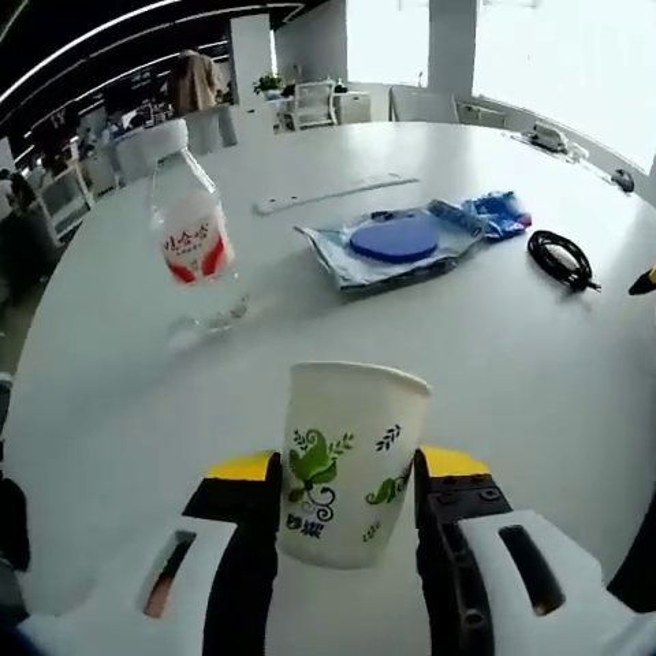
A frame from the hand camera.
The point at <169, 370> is 0 millimeters above the table.
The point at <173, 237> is 105 millimeters above the table.
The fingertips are 60 millimeters off the table.
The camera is 187 millimeters above the table.
